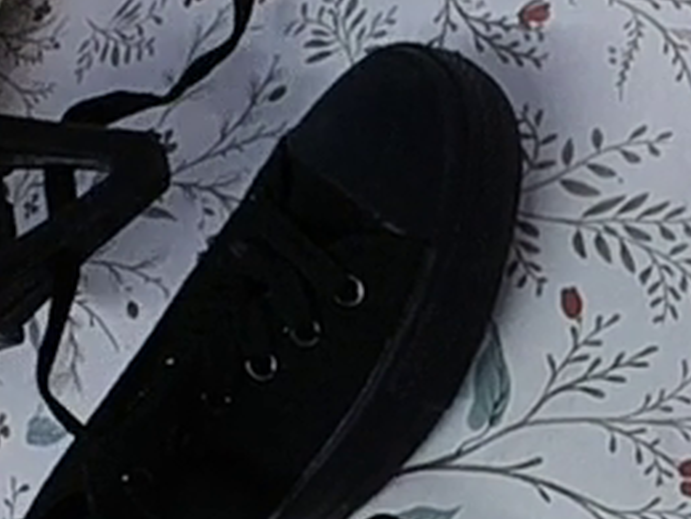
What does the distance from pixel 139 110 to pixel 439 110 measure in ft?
0.613

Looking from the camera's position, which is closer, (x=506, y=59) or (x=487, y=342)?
(x=487, y=342)

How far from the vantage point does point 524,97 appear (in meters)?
0.278

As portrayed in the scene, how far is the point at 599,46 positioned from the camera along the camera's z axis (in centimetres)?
26.9

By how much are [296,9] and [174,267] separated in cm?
11.1

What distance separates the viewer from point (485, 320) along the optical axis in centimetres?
24.4

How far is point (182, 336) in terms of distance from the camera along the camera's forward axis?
26.0 cm

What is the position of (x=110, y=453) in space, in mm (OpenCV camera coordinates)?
(-72, 57, 264)

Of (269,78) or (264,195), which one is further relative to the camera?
(269,78)

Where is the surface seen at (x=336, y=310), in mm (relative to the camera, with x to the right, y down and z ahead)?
(-2, 13, 241)

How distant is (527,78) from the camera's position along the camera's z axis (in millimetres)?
280

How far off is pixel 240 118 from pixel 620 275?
0.553 feet

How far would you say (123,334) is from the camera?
1.130 ft

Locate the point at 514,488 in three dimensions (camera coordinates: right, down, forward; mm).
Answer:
(44, 62, 237)

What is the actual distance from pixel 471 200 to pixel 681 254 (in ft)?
0.194

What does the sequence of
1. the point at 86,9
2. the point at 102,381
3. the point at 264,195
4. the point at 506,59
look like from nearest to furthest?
the point at 264,195 → the point at 506,59 → the point at 102,381 → the point at 86,9

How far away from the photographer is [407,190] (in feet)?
0.779

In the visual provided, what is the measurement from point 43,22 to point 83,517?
299 millimetres

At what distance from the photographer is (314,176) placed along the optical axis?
0.253 metres

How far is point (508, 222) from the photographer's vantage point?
0.242m

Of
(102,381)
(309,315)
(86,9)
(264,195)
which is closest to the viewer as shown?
(309,315)

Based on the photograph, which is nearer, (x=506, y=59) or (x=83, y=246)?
(x=83, y=246)

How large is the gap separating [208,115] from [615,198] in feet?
0.578
